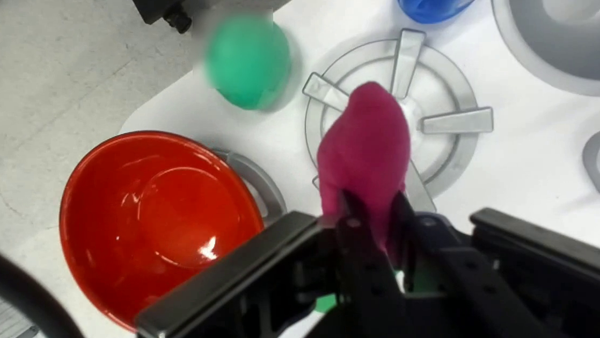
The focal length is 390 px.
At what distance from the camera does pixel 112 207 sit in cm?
32.4

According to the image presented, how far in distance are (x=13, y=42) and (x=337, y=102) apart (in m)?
0.916

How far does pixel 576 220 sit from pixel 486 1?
0.173 m

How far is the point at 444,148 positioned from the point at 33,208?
0.983m

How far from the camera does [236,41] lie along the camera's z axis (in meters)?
0.273

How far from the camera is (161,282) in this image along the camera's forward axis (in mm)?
324

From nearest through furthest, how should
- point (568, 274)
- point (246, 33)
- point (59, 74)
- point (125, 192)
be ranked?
point (568, 274)
point (246, 33)
point (125, 192)
point (59, 74)

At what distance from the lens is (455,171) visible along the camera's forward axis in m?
0.299

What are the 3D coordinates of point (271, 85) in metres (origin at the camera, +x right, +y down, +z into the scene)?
(-0.021, -0.061, 0.290)

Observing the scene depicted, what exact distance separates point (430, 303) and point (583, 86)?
0.262 metres

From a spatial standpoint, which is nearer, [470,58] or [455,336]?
[455,336]

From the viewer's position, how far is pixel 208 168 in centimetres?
30.7

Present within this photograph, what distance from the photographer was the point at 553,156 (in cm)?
28.9

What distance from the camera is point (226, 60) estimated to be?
27.4 centimetres

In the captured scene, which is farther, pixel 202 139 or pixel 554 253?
pixel 202 139

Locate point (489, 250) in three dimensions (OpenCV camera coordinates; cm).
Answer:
(5.6, 2.4, 11.7)

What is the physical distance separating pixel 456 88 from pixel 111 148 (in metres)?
0.261

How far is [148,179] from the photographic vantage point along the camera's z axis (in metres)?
0.330

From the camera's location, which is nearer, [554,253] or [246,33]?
[554,253]

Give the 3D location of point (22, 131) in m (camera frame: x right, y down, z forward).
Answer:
(-0.641, -0.086, 0.913)

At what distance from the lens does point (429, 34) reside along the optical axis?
0.965ft

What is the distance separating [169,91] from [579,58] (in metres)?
0.321

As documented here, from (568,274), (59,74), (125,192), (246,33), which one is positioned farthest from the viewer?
(59,74)
